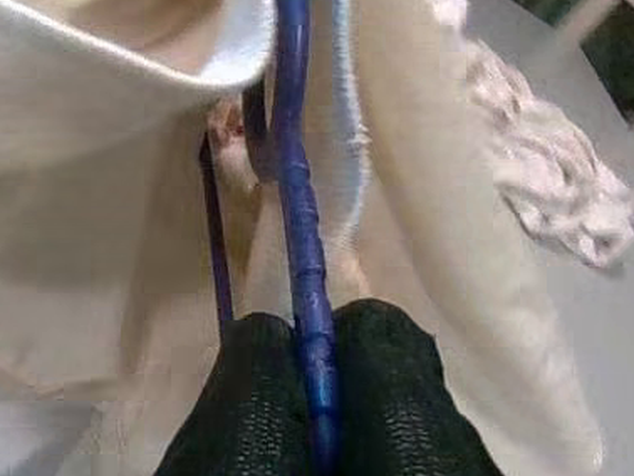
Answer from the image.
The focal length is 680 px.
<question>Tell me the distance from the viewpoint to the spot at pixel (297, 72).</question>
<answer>It's 0.104 m away.</answer>
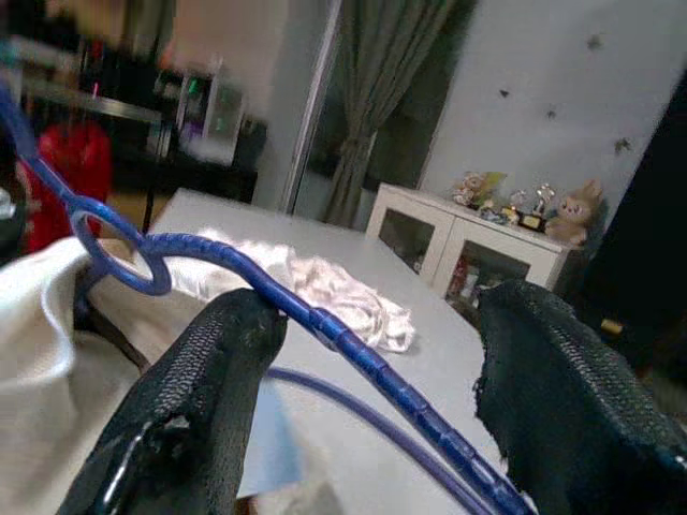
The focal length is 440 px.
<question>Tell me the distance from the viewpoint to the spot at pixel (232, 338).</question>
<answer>It's 0.075 m away.</answer>
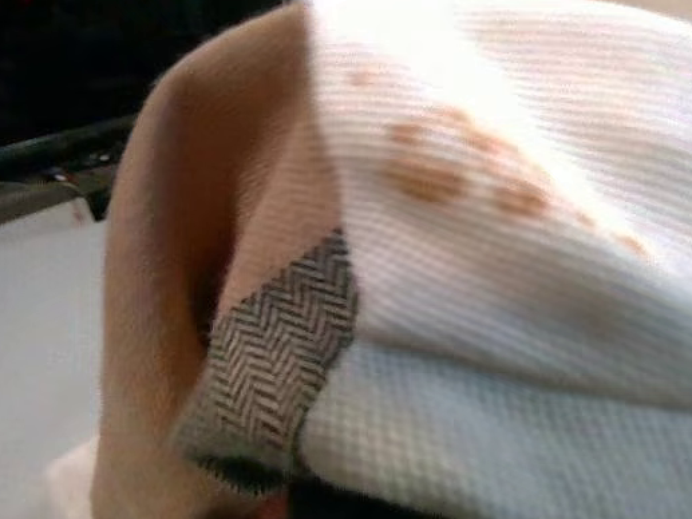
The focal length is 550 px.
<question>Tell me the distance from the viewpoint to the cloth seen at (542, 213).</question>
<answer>It's 0.057 m away.</answer>
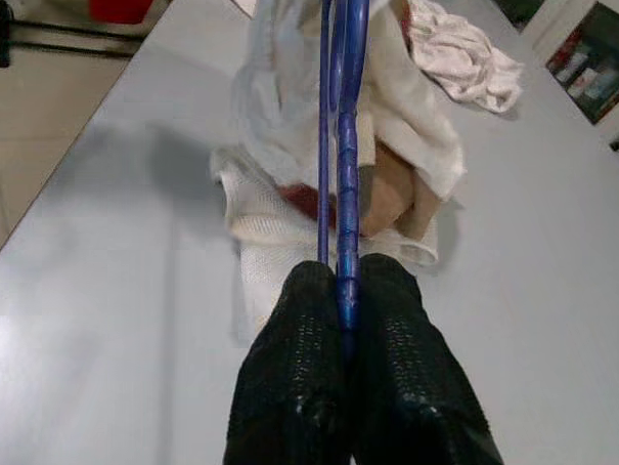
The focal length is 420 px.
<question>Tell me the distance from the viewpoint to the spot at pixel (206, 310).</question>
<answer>It's 0.241 m away.</answer>
